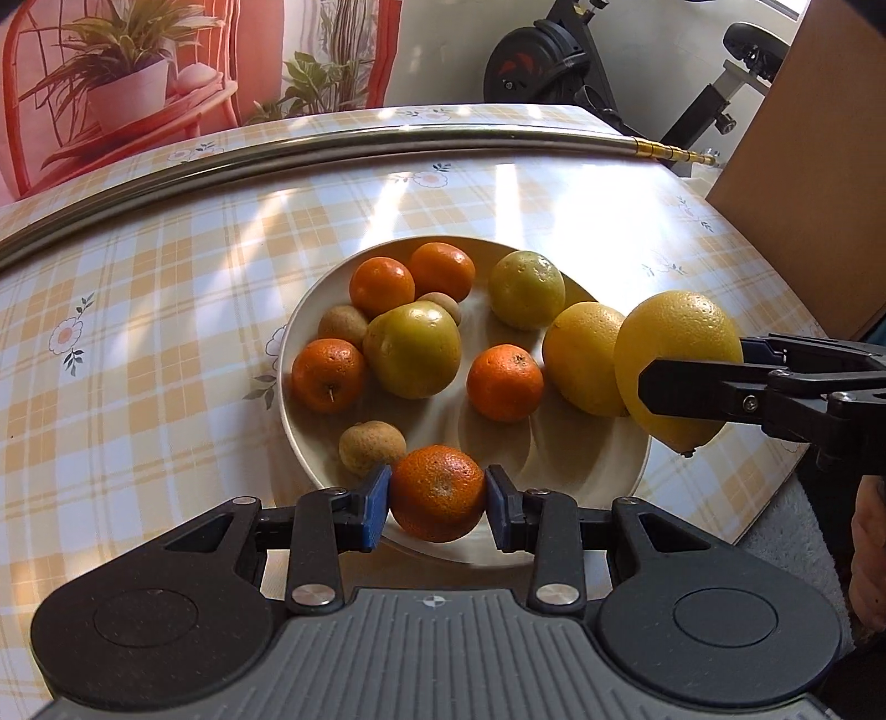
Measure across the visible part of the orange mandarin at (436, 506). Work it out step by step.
Real span ≈ 3.3 cm
Edges: (435, 542), (439, 445)
Span in pixels = sqrt((439 - 435)^2 + (542 - 445)^2) = 97 px
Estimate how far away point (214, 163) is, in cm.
27.4
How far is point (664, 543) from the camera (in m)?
0.076
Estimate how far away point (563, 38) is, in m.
0.862
